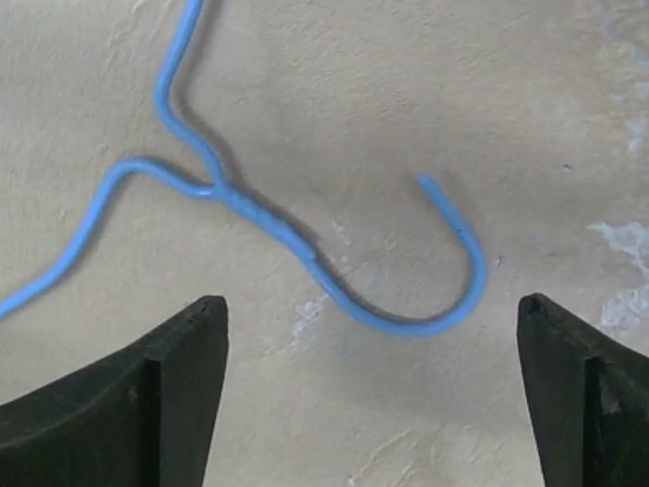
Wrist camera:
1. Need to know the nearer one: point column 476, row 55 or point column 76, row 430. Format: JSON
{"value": "point column 76, row 430"}
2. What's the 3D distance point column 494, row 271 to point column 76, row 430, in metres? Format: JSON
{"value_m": 0.130}
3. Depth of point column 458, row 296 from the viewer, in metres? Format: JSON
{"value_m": 0.187}
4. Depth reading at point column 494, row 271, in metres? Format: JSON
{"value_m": 0.183}
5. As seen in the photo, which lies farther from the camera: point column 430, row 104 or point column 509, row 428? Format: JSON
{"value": "point column 509, row 428"}
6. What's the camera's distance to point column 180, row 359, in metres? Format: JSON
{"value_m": 0.117}
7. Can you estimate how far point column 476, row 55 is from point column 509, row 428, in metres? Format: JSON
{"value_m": 0.115}
